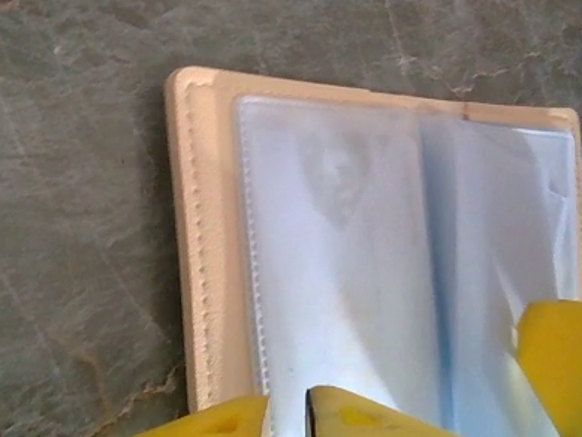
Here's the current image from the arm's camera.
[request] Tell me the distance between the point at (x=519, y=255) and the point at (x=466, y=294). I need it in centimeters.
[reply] Roughly 2.9 centimetres.
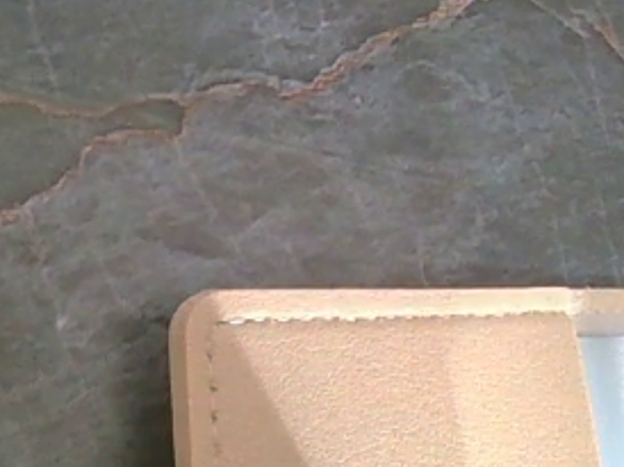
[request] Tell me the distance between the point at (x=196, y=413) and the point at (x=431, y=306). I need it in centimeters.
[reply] Roughly 3.3 centimetres.
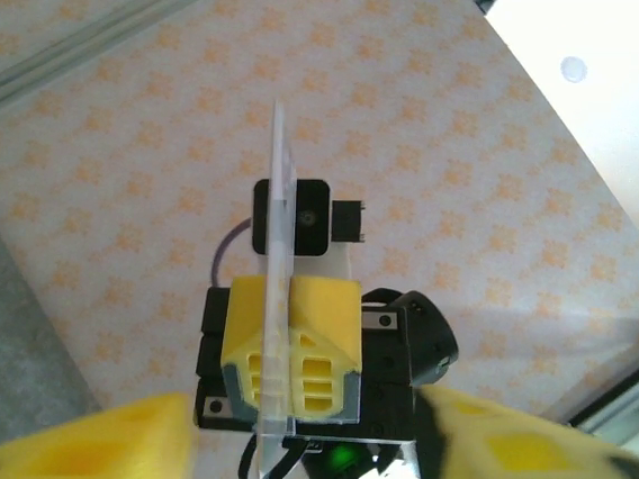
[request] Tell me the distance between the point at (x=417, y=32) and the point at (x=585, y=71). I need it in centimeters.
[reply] Roughly 130.6 centimetres.
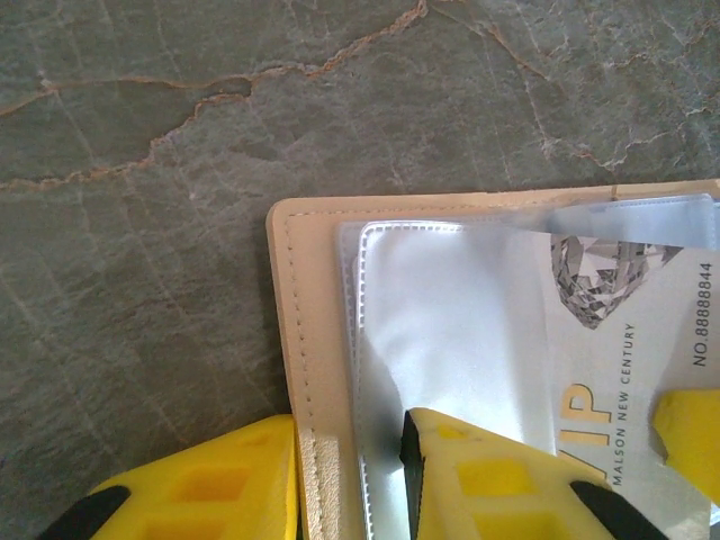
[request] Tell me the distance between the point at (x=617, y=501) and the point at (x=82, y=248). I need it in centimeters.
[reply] Roughly 9.4 centimetres.
